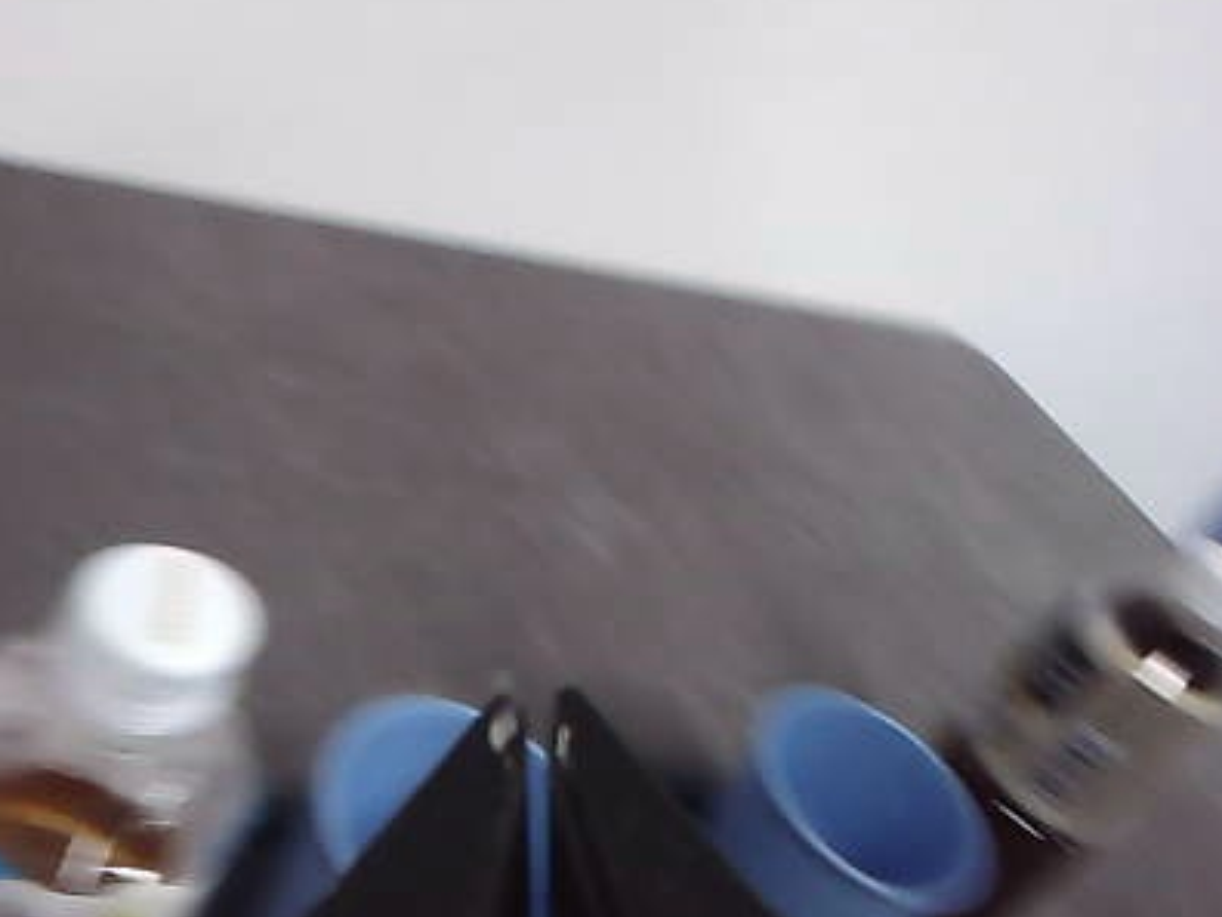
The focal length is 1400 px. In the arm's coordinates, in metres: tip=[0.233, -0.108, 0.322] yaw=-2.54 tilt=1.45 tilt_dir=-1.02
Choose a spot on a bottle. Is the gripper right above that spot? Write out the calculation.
Bottle: pixel (1127, 677)
Spot straight below the gripper: below the image
Gap right in the image ~ 0.277 m
Gap up in the image ~ 0.292 m
Image right, in the arm's axes = (cos(yaw), sin(yaw)) = (cos(-2.54), sin(-2.54)) = (-0.824, -0.566)
Image up, in the arm's axes = (-sin(yaw), cos(yaw)) = (0.566, -0.824)
Move = gap right * image right + gap up * image up = 0.277 * (-0.824, -0.566) + 0.292 * (0.566, -0.824) = (-0.063, -0.397) m
New position = tip + move = (0.233, -0.108) + (-0.063, -0.397) = (0.170, -0.505) m
Length of the move = sqrt((-0.063)**2 + (-0.397)**2) = 0.402 m
Lined up (within 0.02 m)? 0.402 >= 0.02, so no
